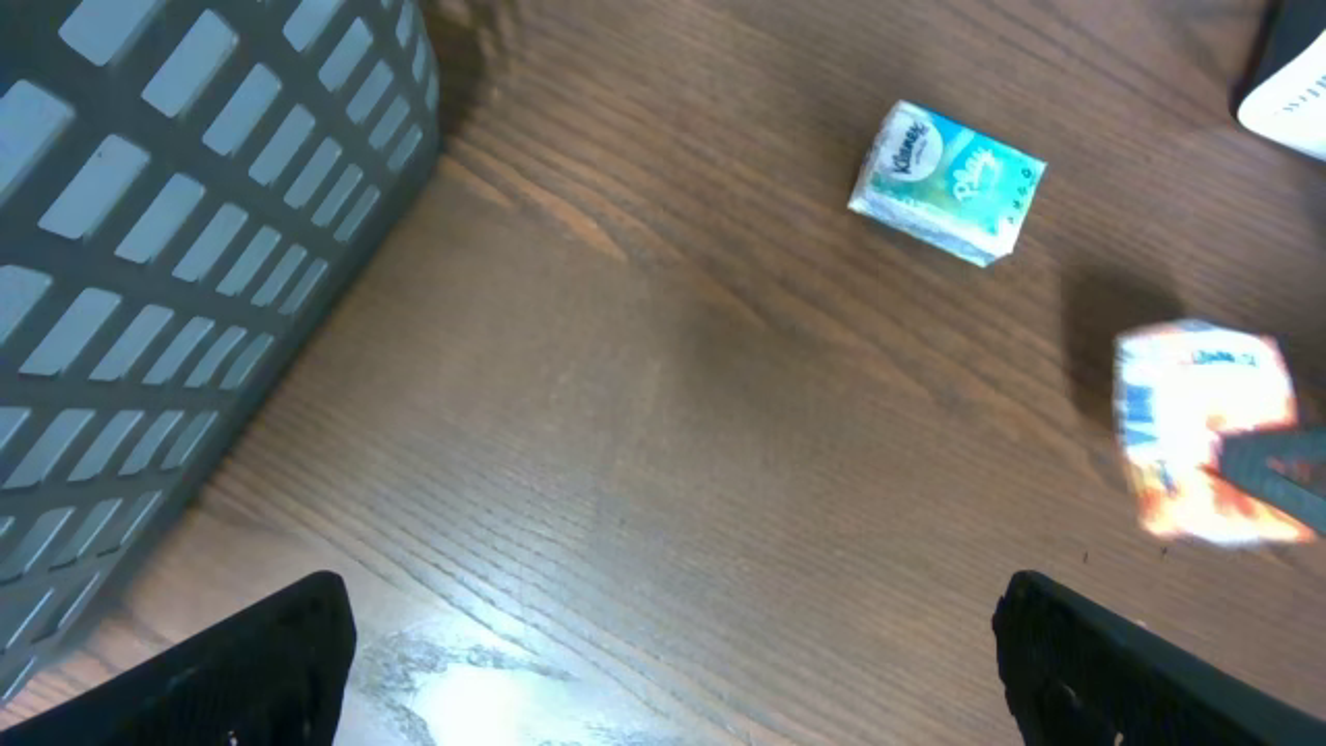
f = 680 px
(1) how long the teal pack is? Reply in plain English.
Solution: The longest side of the teal pack is approximately 0.076 metres.
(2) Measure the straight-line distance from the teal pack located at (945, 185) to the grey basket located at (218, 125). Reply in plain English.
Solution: A straight line from the teal pack located at (945, 185) to the grey basket located at (218, 125) would be 0.279 metres long.
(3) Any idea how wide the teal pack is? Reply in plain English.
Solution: The span of the teal pack from edge to edge is 0.051 metres.
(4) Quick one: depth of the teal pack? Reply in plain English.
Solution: The distance from the camera to the teal pack comes out to 0.306 metres.
